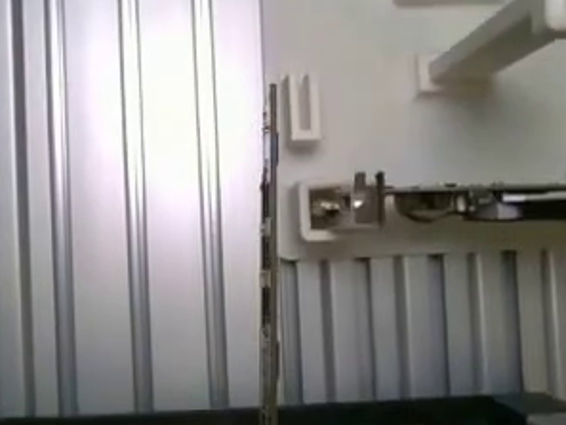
Estimate the distance that separates point (197, 319) and the spot at (374, 42).
17.4 cm
What distance separates the spot at (374, 42) from the camera?
40.2 cm
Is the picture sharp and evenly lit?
No, it looks rather soft and grainy, with a bright glare on the left side and a dark strip along the bottom.
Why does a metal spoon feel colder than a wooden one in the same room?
Metal conducts heat away from your hand faster than wood does, so it feels colder even at the same temperature.
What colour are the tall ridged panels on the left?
Silvery grey
I'm wondering how far point (155, 321) is from point (229, 324).
3.9 cm
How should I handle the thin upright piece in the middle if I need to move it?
Hold it gently by its edges and avoid bending it or pressing on the small parts along its side.
